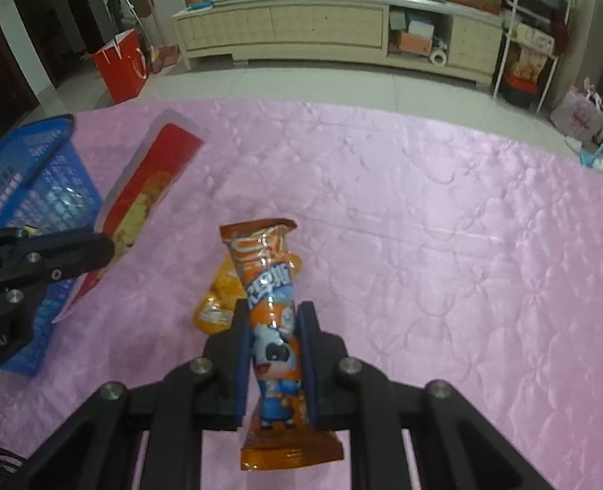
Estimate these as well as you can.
<question>I need the depth offset of the spot at pixel <165, 271> relative to the spot at pixel <180, 371>, please. (Unit: cm)</question>
<answer>18.0</answer>
<question>Camera distance of the orange wafer-roll packet at <271, 316>? (Unit: cm)</question>
<answer>10.3</answer>
<question>Can you see whether the spot at pixel <449, 188> or the spot at pixel <350, 38> is farther from the camera?</question>
<answer>spot at pixel <350, 38></answer>
